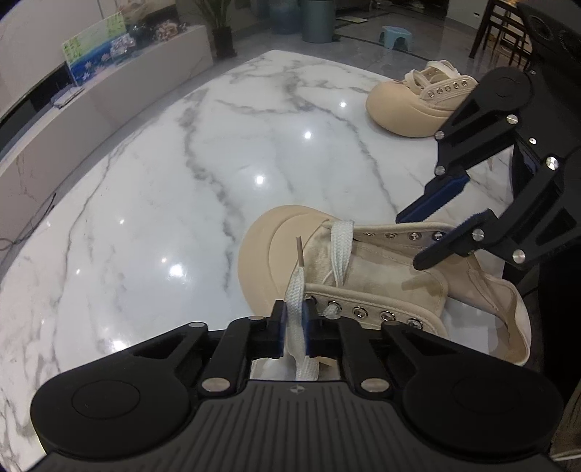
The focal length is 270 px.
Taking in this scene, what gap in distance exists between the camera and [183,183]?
1.017 feet

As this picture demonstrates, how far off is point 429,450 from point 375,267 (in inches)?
6.26

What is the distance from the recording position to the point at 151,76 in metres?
1.09

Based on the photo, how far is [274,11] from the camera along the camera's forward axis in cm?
150.9

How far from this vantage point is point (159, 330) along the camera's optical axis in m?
0.22

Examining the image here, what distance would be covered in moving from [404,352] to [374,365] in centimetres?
1.2

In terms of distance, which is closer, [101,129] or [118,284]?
[118,284]

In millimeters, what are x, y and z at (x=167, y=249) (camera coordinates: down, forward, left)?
(9, 263, 134)

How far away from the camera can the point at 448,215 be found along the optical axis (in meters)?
0.27

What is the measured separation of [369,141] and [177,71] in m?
1.42

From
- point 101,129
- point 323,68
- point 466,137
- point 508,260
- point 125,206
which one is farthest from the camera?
point 101,129

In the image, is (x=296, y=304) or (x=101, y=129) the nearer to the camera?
(x=296, y=304)

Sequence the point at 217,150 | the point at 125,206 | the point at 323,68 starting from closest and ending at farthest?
the point at 125,206 → the point at 217,150 → the point at 323,68

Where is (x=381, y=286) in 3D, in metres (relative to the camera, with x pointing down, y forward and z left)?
(0.032, 0.184, -0.061)

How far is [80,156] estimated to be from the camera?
979mm

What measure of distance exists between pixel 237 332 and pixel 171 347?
0.03 m

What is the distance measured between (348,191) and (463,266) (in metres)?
0.16

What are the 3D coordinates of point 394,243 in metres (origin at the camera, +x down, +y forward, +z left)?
(0.001, 0.178, -0.068)

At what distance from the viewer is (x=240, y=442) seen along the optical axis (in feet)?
0.13

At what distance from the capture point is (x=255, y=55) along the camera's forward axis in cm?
144.0

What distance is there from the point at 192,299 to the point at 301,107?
31.9 centimetres

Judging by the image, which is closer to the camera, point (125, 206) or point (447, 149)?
point (447, 149)

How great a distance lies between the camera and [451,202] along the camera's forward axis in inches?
11.18
